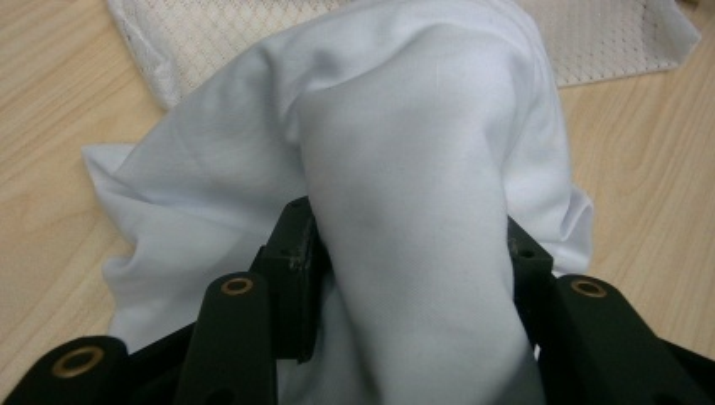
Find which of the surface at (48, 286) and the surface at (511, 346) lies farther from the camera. surface at (48, 286)
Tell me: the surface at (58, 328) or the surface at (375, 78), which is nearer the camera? surface at (375, 78)
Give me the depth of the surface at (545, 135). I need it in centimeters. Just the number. 11.4
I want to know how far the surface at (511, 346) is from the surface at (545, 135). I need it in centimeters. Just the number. 7.6
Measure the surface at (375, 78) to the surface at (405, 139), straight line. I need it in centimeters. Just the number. 1.7
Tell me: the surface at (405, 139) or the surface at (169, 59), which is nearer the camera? surface at (405, 139)
